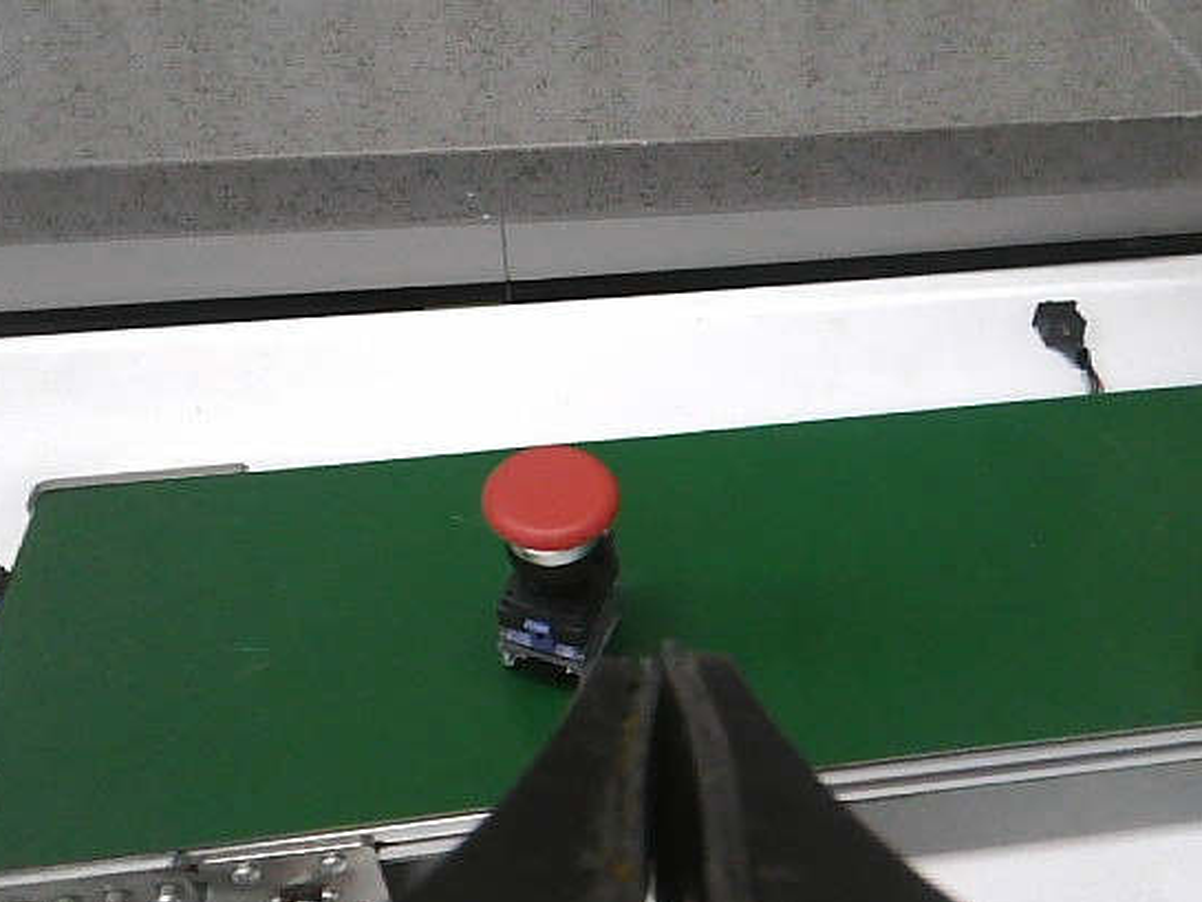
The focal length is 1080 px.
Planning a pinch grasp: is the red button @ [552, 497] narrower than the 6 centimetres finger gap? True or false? true
